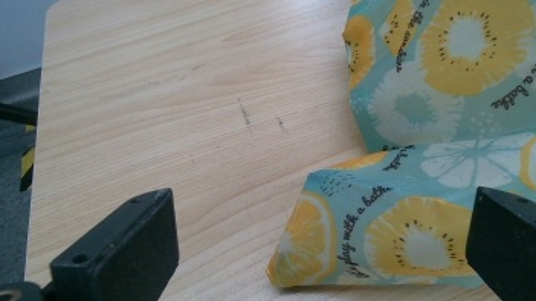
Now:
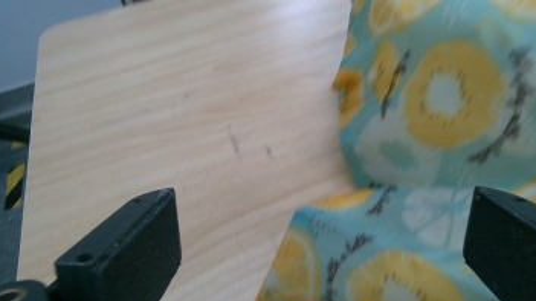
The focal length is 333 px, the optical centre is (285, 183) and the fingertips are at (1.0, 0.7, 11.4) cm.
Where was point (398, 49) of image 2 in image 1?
[414, 1]
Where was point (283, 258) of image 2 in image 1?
[296, 221]
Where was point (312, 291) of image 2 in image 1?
[328, 252]
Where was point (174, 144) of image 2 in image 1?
[183, 117]
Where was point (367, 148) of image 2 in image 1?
[381, 107]
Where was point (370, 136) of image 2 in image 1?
[384, 93]
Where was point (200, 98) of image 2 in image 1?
[210, 70]
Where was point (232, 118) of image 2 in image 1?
[243, 90]
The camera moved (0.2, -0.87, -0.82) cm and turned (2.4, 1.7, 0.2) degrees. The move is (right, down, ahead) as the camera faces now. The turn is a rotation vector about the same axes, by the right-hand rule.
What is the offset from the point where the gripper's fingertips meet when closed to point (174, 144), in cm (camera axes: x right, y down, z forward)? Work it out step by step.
In image 1: (183, 117)
Lens distortion: small
Corrected for the turn = (183, 117) rotated by (-2.4, -1.7, -0.2) degrees = (173, 131)
Parallax in y = 131 − 144 = -13 px
Pixels from centre = 131 − 183 = -52 px
Depth = (focal length × move down − pixels from centre × move ahead) ÷ parallax = (333 × (-0.87) − (-52) × (-0.82)) ÷ (-13) = (-289.71 − 42.64) ÷ (-13) = -332.35 ÷ (-13) = 25.6 cm
Right of the camera = (x − centre x) × depth ÷ focal length = (174 − 285) × 25.6 ÷ 333 = -8.5 cm
Down from the camera = (y − centre y) × depth ÷ focal length = (144 − 183) × 25.6 ÷ 333 = -3.0 cm
From the fingertips = (right, down, depth) − fingertips = (-8.5, -3.0, 25.6) − (1.0, 0.7, 11.4) = (-9.5, -3.7, 14.2) cm
Between the fingers? no
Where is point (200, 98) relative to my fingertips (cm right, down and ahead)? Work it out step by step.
In image 1: (210, 70)
Lens distortion: small
Corrected for the turn = (210, 70) rotated by (-2.4, -1.7, -0.2) degrees = (200, 85)
Parallax in y = 85 − 98 = -13 px
Pixels from centre = 85 − 183 = -98 px
Depth = (focal length × move down − pixels from centre × move ahead) ÷ parallax = (333 × (-0.87) − (-98) × (-0.82)) ÷ (-13) = (-289.71 − 80.36) ÷ (-13) = -370.07 ÷ (-13) = 28.5 cm
Right of the camera = (x − centre x) × depth ÷ focal length = (200 − 285) × 28.5 ÷ 333 = -7.3 cm
Down from the camera = (y − centre y) × depth ÷ focal length = (98 − 183) × 28.5 ÷ 333 = -7.3 cm
From the fingertips = (right, down, depth) − fingertips = (-7.3, -7.3, 28.5) − (1.0, 0.7, 11.4) = (-8.3, -8.0, 17.1) cm
Between the fingers? no
